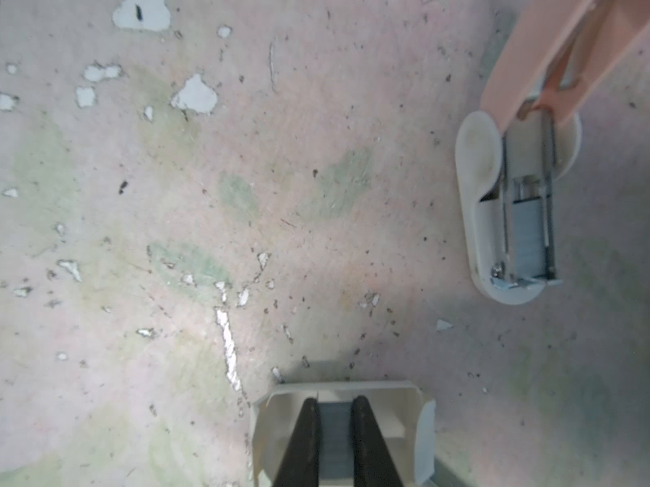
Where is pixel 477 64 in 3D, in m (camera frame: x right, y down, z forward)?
(0.059, -0.065, 0.107)

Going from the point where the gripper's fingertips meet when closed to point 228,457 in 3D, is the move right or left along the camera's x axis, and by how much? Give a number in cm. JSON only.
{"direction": "left", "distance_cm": 4.2}

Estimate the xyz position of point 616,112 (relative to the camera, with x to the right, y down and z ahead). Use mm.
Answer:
(115, -49, 107)

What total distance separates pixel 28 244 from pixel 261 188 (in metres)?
0.093

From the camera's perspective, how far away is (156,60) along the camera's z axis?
10.8 cm

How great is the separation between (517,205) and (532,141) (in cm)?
1.9

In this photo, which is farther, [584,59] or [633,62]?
[633,62]

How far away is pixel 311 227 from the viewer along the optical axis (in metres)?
0.109

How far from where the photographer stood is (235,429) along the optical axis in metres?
0.111

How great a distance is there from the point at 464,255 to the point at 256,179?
0.286ft

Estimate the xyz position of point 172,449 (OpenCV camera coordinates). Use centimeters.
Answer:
(-6.3, 8.0, 11.2)

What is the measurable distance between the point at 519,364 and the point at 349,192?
0.096 meters

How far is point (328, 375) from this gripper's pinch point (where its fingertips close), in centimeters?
1.9

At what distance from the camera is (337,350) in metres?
0.110

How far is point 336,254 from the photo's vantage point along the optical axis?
0.109 meters

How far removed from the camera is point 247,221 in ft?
0.359

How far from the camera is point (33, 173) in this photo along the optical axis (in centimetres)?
11.0

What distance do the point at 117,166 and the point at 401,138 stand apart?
0.111 metres

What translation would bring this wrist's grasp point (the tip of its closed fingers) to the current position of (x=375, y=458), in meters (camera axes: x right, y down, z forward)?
(0.011, -0.005, -0.027)

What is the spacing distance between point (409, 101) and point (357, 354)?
0.096m

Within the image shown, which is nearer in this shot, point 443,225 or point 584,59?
point 584,59

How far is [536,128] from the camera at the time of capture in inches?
3.46

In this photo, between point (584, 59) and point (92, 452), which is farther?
point (92, 452)

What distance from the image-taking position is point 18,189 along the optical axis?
11.0 cm

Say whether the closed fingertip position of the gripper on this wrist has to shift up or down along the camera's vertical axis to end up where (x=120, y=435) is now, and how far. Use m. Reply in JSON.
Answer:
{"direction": "down", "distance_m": 0.020}
